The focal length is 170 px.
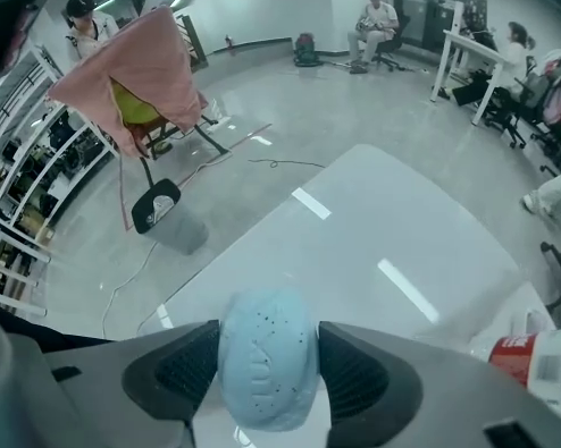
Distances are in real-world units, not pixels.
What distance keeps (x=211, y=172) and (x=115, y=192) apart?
110.9 centimetres

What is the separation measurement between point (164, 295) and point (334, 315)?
0.796m

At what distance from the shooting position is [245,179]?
932 mm

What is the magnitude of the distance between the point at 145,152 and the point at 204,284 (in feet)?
3.244

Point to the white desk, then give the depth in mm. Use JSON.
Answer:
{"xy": [379, 243], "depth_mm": 197}

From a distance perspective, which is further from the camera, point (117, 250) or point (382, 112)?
point (382, 112)

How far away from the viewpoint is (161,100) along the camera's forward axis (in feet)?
1.980

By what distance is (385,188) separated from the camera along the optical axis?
9.32 inches

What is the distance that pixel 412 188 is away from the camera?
232 millimetres

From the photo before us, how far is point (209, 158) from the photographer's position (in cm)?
111.1

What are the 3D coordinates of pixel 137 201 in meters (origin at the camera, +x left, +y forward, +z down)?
(0.595, 0.592, -0.110)

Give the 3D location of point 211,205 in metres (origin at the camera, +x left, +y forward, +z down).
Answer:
(0.363, 0.873, -0.102)

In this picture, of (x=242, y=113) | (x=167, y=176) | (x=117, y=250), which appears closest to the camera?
(x=117, y=250)

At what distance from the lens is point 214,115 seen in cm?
153.7

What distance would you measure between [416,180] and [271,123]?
1242 mm

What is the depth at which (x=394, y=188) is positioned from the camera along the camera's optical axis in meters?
0.235

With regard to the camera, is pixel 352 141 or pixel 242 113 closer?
pixel 352 141

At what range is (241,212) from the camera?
2.681 ft
